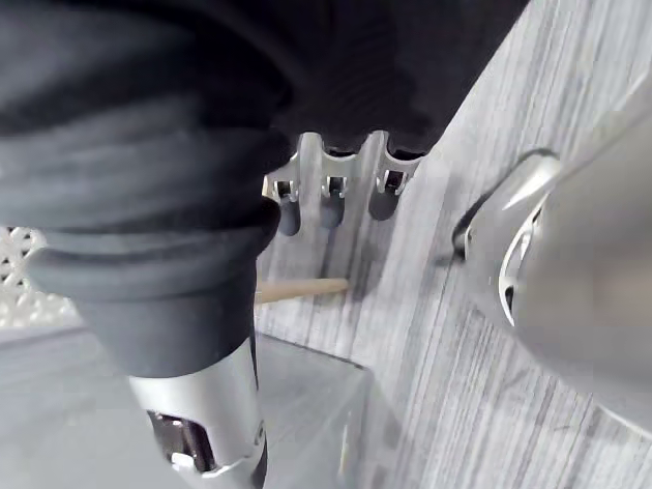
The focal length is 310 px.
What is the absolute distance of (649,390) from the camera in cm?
14.6

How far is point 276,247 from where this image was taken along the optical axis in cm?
71.7

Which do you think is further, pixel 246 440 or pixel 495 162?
pixel 495 162

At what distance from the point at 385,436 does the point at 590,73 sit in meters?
0.727

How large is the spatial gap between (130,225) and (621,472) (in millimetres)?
790

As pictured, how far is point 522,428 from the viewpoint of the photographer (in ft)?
1.813

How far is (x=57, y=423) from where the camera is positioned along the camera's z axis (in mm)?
272

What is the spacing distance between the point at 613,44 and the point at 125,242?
2.253 feet

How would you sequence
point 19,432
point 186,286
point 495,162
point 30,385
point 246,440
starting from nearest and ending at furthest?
point 186,286
point 246,440
point 19,432
point 30,385
point 495,162

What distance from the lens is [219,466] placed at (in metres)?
0.072

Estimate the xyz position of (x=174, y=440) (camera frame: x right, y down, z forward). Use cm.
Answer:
(-3.3, 4.2, 6.6)

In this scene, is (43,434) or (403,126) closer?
(403,126)

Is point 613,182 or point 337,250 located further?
point 337,250

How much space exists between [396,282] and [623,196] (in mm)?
467

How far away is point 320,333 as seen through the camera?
67.6cm

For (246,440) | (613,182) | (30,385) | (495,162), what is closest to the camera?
(246,440)

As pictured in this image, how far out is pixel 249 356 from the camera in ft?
0.239

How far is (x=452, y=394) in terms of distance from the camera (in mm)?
592

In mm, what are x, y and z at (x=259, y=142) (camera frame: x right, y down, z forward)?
(-11, -17, 53)

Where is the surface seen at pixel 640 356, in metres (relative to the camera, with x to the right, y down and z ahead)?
(0.146, 0.052, 0.144)

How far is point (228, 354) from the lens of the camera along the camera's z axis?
0.212 feet

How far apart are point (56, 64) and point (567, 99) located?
652 millimetres

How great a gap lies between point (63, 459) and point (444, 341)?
564 millimetres
